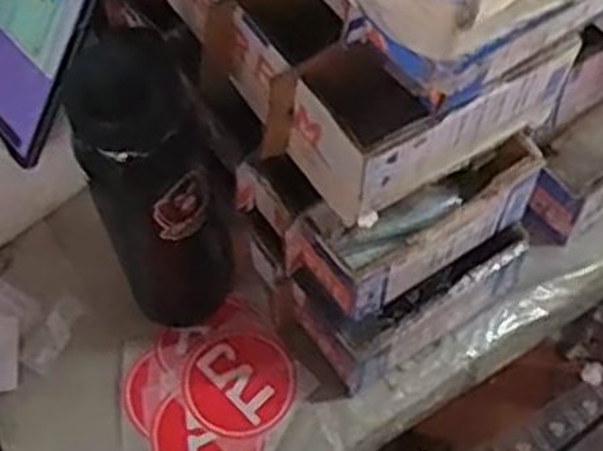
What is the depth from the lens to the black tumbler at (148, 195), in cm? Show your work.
Edges: (95, 36), (213, 314)
Real size parallel to the image plane ~ 20.6 cm
Size in the image = sqrt((213 - 95)**2 + (314 - 36)**2) = 302 px
Focal length ~ 890 px
Depth = focal length * real size / size in the image = 890 * 20.6 / 302 = 60.7 cm
